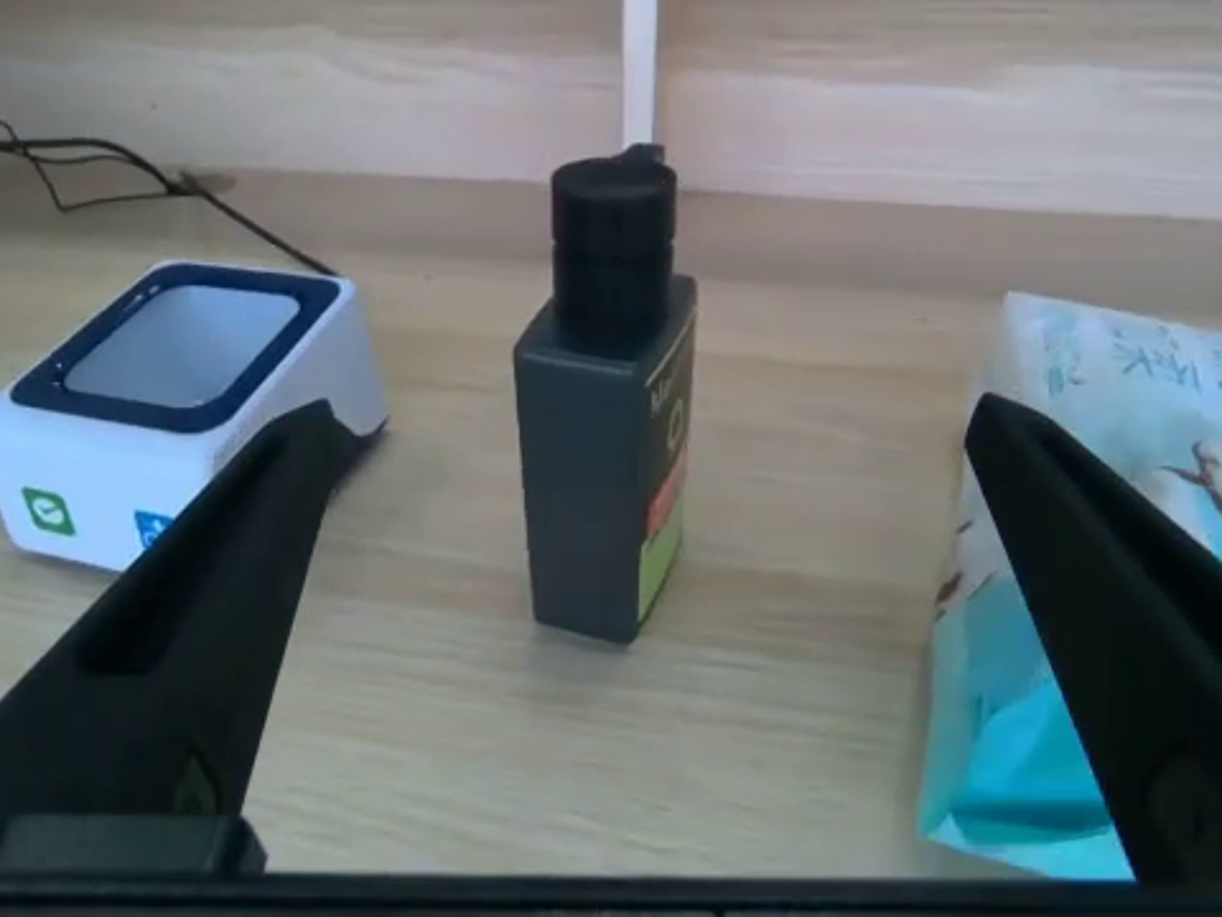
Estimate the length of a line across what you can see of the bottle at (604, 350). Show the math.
True span: about 14.1 cm
Edges: (589, 636), (615, 155)
Span in pixels = sqrt((615 - 589)^2 + (636 - 155)^2) = 482 px
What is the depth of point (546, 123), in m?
0.567
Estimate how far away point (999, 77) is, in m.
0.497
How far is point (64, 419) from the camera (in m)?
0.270
